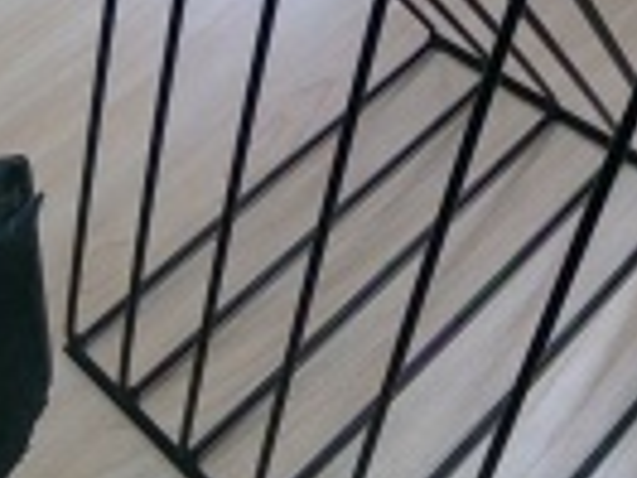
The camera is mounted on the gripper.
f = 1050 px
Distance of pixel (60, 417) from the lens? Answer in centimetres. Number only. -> 35.7
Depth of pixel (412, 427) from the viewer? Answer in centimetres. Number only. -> 33.7
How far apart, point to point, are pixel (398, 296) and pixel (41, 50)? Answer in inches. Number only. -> 8.0
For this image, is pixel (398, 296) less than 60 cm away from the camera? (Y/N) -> Y
